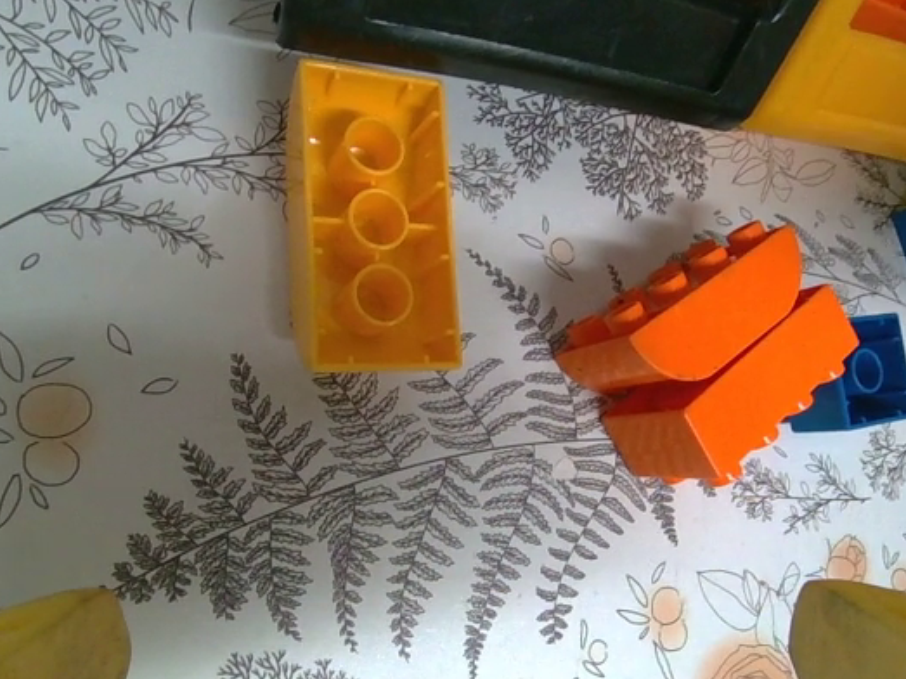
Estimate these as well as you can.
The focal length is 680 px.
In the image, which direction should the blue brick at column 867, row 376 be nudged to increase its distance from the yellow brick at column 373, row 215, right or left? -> Right
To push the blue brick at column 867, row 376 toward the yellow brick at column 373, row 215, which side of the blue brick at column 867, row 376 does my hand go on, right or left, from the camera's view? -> Right
